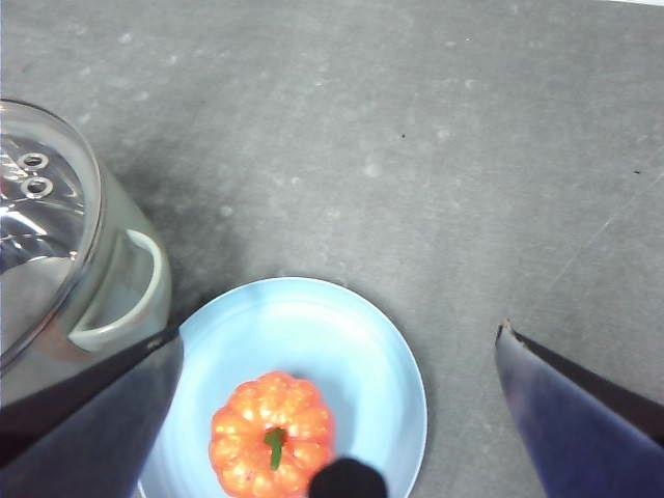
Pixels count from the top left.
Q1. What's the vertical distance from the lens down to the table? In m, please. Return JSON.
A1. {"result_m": 0.354}

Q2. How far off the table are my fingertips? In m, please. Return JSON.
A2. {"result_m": 0.226}

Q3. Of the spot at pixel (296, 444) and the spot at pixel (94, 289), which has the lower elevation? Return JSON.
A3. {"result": "spot at pixel (296, 444)"}

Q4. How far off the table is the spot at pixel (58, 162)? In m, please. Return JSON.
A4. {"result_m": 0.122}

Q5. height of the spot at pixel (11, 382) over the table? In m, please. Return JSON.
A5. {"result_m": 0.122}

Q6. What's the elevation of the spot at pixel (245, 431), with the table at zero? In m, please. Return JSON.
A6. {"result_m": 0.058}

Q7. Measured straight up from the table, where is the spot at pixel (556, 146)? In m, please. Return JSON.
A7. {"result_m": 0.000}

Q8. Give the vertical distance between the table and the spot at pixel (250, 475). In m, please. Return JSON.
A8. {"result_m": 0.055}

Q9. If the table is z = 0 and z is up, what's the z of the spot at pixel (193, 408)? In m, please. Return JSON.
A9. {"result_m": 0.000}

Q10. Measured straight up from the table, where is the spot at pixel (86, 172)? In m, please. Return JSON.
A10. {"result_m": 0.137}

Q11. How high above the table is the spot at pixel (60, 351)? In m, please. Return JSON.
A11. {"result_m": 0.115}

